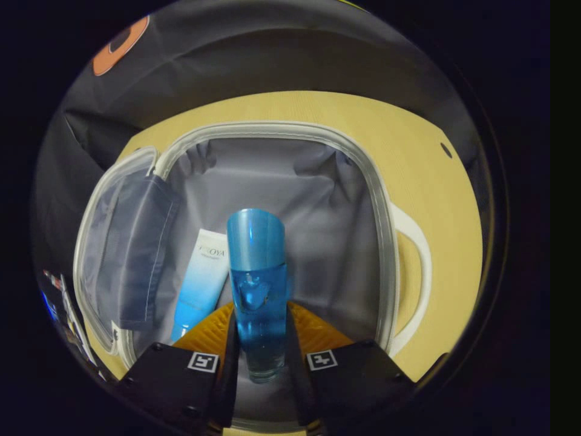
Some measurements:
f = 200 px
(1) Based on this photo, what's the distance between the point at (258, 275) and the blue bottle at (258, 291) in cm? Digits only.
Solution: 1.1
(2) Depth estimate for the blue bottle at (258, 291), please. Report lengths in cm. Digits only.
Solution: 10.3
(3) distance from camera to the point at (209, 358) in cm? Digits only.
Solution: 5.9
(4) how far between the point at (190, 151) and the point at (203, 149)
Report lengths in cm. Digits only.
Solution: 1.7
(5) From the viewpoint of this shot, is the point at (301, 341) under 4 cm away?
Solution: no
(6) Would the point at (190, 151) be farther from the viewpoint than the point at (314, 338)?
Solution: yes
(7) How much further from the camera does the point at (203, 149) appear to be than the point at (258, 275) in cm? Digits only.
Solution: 10.2
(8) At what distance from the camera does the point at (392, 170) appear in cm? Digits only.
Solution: 28.2
